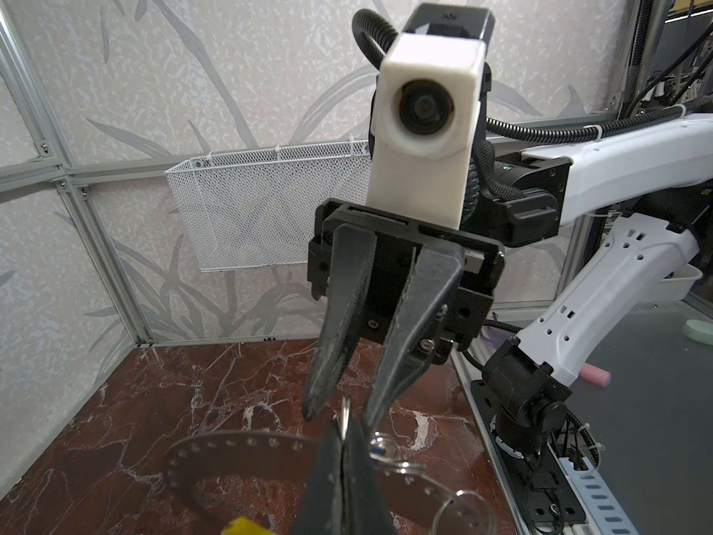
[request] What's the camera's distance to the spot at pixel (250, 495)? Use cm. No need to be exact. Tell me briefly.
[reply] 41 centimeters from the camera.
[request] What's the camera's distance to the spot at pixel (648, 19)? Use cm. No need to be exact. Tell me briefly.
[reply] 47 centimeters from the camera.
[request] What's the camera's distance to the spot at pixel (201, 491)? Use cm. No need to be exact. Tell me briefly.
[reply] 41 centimeters from the camera.
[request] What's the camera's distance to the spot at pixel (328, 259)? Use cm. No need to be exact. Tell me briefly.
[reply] 17 centimeters from the camera.
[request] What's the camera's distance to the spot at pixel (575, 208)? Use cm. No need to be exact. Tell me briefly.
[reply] 26 centimeters from the camera.
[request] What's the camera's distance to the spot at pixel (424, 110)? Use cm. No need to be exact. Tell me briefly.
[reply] 10 centimeters from the camera.
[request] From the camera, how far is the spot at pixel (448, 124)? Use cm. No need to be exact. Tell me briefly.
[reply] Close to 10 centimeters.
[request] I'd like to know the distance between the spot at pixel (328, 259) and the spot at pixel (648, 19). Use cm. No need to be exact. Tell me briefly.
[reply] Looks like 64 centimeters.
